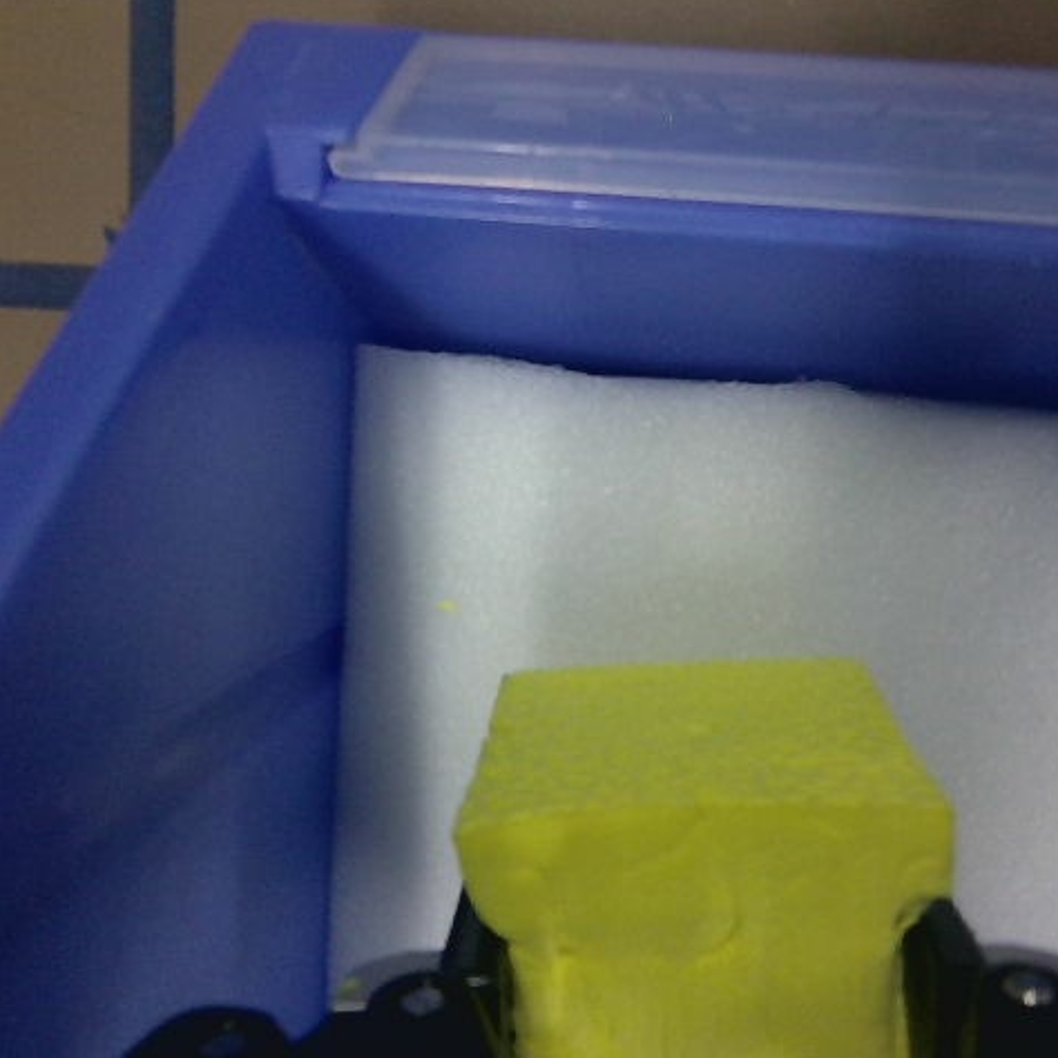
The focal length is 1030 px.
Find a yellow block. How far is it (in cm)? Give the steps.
Pixel: (706, 882)
Opposite edges: (458, 858), (954, 858)
Span in pixels = 954 - 458 = 496 px
Actual span ≈ 6.4 cm
Distance from the camera = focal length * actual span / span in pixels = 1030 * 6.4 / 496 = 13.3 cm
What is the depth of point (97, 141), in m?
0.218
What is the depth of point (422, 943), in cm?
20.0
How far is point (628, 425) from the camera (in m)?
0.187
